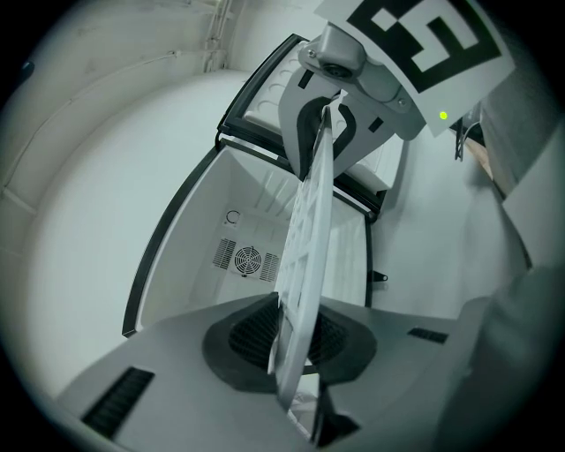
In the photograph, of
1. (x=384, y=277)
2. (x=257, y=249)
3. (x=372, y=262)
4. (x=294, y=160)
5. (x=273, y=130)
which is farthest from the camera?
(x=257, y=249)

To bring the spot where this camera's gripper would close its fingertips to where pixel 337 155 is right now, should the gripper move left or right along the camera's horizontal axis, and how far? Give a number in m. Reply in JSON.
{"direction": "right", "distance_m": 0.038}

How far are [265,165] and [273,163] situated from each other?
0.061 feet

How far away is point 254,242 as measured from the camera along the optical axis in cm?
43.5

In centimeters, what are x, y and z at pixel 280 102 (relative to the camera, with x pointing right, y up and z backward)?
(-0.4, 10.0, -8.6)

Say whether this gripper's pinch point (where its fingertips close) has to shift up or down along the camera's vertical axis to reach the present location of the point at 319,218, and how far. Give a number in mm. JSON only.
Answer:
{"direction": "up", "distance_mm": 58}

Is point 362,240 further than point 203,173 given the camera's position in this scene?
Yes

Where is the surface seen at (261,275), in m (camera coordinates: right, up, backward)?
(-0.075, -0.160, -0.408)

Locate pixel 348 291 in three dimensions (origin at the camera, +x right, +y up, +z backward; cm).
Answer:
(17.4, -18.2, -32.8)

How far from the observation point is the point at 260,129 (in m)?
0.234

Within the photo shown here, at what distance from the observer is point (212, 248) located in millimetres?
375

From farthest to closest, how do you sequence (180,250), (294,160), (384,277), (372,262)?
(372,262) > (384,277) > (180,250) > (294,160)

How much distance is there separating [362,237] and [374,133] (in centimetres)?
34.2

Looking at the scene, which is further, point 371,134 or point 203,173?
point 203,173

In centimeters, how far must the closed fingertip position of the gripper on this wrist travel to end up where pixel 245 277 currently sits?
32.5

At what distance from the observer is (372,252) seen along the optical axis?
361mm

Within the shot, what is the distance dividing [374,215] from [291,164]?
0.382 metres

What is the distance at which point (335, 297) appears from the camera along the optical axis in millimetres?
358

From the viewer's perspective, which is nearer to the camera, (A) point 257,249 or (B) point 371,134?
(B) point 371,134

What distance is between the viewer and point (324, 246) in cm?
7.8

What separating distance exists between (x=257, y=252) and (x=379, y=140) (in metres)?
0.412

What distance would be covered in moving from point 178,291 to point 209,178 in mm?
252

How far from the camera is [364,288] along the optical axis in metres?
0.292

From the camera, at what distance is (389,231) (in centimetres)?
33.5

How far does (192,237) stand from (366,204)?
454mm

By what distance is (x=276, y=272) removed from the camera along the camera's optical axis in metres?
0.433

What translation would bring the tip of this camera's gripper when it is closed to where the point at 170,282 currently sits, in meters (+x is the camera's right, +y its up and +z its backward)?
(-0.216, -0.049, -0.079)
